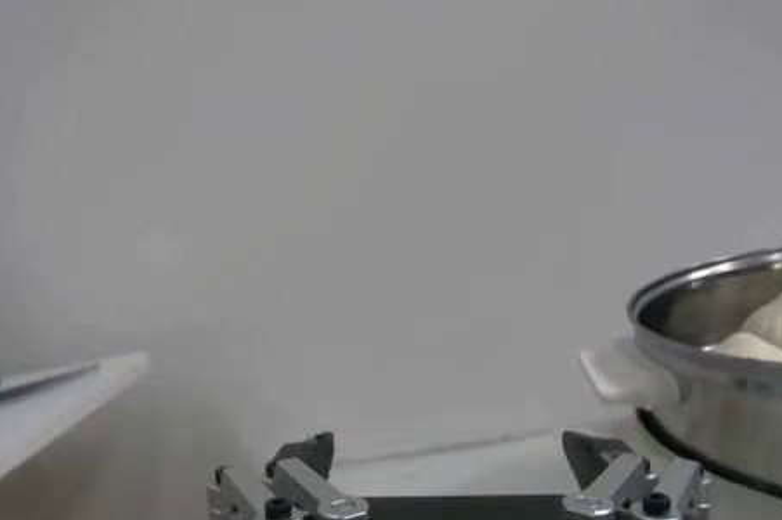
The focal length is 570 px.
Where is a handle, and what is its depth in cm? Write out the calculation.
Location: (632, 382)
Opposite edges: (595, 389), (659, 366)
Size in pixels = sqrt((659 - 595)^2 + (389 - 366)^2) = 68 px
Actual size: about 4.0 cm
Distance from the camera = focal length * actual size / size in pixels = 570 * 4.0 / 68 = 33.5 cm
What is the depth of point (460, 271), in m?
0.670
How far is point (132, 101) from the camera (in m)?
0.639
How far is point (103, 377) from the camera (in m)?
0.558
